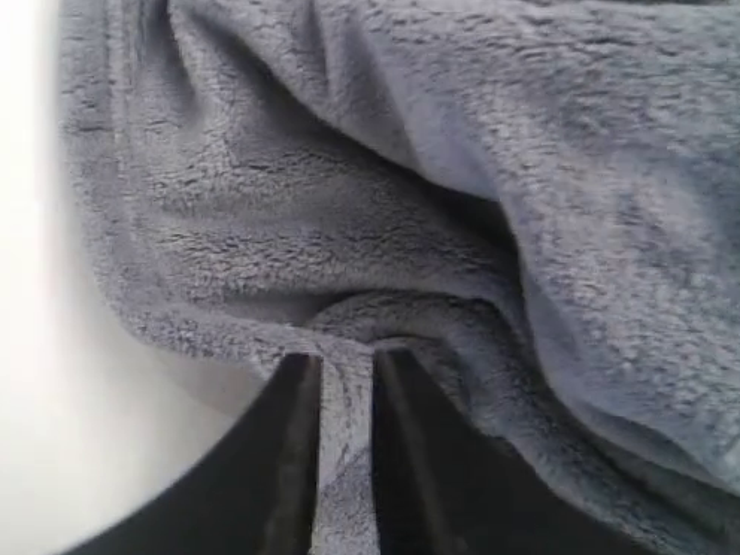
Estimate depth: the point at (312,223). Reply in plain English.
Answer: 212 mm from the camera.
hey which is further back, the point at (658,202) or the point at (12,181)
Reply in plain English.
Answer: The more distant is the point at (12,181).
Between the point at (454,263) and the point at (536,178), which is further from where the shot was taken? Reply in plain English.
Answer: That would be the point at (454,263).
